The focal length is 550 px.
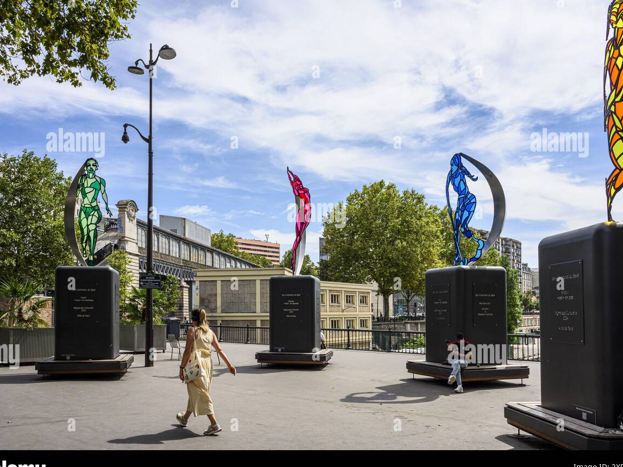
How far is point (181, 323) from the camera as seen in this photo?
3421 centimetres

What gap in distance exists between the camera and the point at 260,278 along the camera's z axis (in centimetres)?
4554

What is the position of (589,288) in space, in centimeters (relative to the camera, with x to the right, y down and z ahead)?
(340, 67, 669)

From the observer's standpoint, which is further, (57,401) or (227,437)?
(57,401)

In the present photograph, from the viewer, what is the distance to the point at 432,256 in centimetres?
5343

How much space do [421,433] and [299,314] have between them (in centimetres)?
941

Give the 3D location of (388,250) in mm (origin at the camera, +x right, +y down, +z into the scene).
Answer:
(7319, 1626, 52076)

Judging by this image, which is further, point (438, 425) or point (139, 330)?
point (139, 330)

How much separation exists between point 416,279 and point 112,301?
135 ft

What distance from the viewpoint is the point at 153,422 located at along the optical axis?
852 cm

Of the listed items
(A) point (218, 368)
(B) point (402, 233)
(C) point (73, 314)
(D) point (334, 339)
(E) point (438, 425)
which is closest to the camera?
(E) point (438, 425)

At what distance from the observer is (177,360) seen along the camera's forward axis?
1955 centimetres

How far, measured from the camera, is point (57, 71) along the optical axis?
11.1 metres

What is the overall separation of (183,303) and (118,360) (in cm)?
5185

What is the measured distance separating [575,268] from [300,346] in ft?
36.5

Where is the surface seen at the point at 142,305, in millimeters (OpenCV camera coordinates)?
(-7083, 3034, 23039)

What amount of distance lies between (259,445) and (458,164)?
1091 cm

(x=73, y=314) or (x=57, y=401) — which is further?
(x=73, y=314)

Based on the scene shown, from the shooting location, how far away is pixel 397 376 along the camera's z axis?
1503 cm

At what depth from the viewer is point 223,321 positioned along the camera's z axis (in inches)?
1814

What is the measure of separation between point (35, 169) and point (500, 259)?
5553 centimetres

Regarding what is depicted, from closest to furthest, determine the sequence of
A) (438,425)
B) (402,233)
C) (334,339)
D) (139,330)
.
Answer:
(438,425) < (139,330) < (334,339) < (402,233)

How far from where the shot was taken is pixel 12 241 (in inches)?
1439
